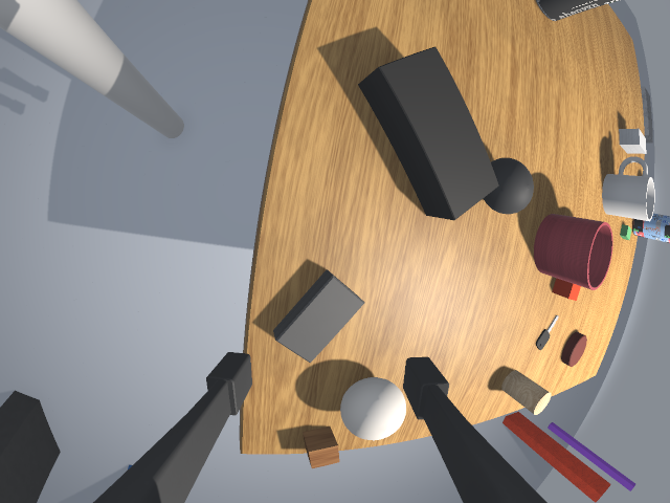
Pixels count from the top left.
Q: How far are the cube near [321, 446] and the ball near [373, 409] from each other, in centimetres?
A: 7.3cm
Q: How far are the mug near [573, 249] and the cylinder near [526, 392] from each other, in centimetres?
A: 18.4cm
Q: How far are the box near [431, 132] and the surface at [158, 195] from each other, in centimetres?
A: 108.7cm
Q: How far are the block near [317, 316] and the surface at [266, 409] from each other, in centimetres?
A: 10.8cm
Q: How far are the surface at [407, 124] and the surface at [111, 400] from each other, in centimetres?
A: 165.4cm
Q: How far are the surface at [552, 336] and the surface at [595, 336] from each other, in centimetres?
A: 21.1cm
